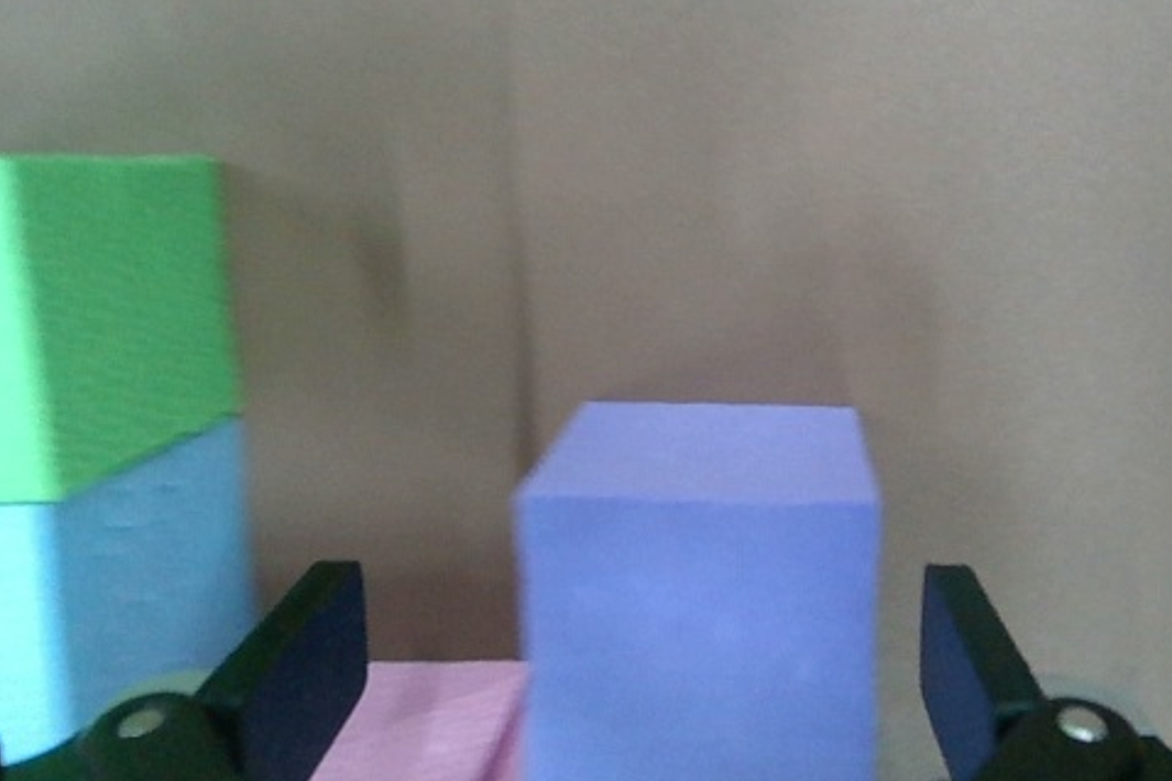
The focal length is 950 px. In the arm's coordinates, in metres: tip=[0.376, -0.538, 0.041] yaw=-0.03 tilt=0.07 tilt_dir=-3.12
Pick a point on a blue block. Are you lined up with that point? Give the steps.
Blue block: at (698, 542)
Spot straight below the gripper: (643, 618)
Gap right in the picture ≈ 0.011 m
Gap up in the picture ≈ 0.020 m
Picture right, in the arm's axes = (cos(yaw), sin(yaw)) = (cos(-0.03), sin(-0.03)) = (1.000, -0.030)
Picture up, in the arm's axes = (-sin(yaw), cos(yaw)) = (0.030, 1.000)
Move = gap right · picture right + gap up · picture up = 0.011 · (1.000, -0.030) + 0.020 · (0.030, 1.000) = (0.012, 0.020) m
New position = tip + move = (0.376, -0.538) + (0.012, 0.020) = (0.388, -0.518) m
Length of the move = √(0.012² + 0.020²) = 0.023 m
Lined up (within 0.02 m)? 0.023 ≥ 0.02, so no
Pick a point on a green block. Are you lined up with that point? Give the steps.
Green block: at (72, 334)
Spot straight below the gripper: (643, 618)
Gap right in the picture ≈ -0.102 m
Gap up in the picture ≈ 0.051 m
Picture right, in the arm's axes = (cos(yaw), sin(yaw)) = (cos(-0.03), sin(-0.03)) = (1.000, -0.030)
Picture up, in the arm's axes = (-sin(yaw), cos(yaw)) = (0.030, 1.000)
Move = gap right · picture right + gap up · picture up = -0.102 · (1.000, -0.030) + 0.051 · (0.030, 1.000) = (-0.100, 0.054) m
New position = tip + move = (0.376, -0.538) + (-0.100, 0.054) = (0.276, -0.484) m
Length of the move = √((-0.100)² + 0.054²) = 0.114 m
Lined up (within 0.02 m)? 0.114 ≥ 0.02, so no
